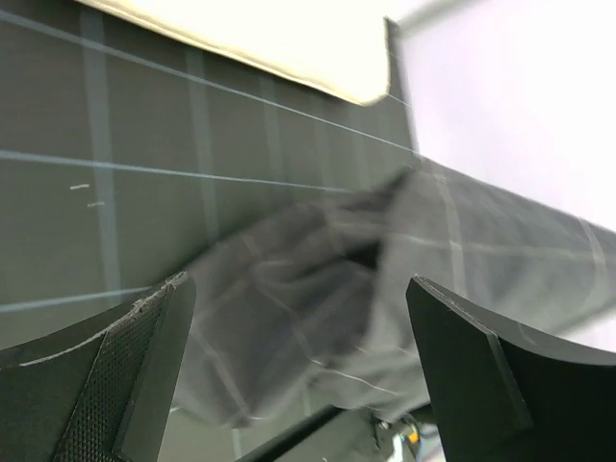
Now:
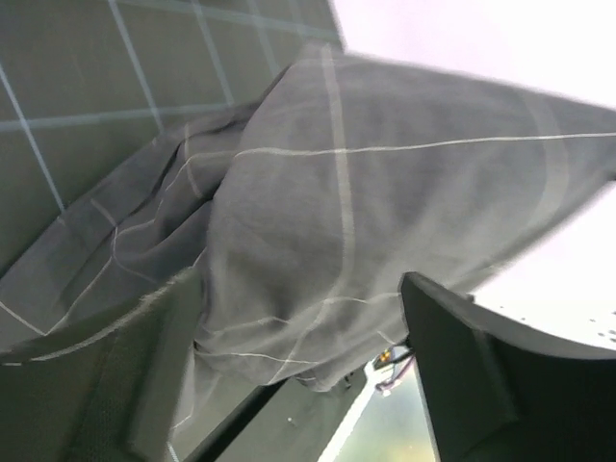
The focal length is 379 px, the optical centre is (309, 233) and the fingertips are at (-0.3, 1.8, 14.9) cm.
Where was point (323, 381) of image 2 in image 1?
[388, 412]
